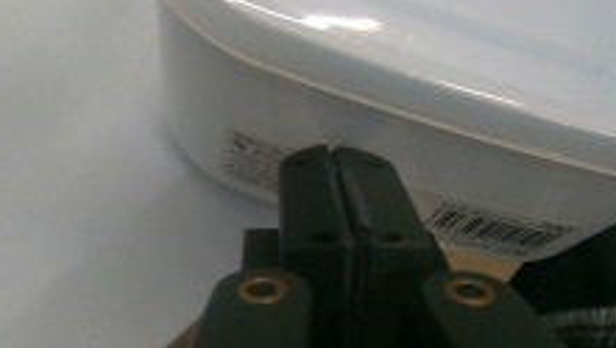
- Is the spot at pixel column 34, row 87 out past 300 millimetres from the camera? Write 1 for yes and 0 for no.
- 0
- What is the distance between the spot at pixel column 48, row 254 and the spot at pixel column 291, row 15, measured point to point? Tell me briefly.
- approx 76 millimetres
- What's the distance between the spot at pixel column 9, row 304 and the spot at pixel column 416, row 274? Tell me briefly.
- Around 84 millimetres, point to point.
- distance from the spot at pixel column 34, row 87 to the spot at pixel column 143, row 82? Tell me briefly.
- It comes to 25 millimetres.
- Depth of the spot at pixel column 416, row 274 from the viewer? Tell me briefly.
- Somewhere near 81 millimetres.
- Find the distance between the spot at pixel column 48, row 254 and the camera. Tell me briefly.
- Approximately 125 millimetres.
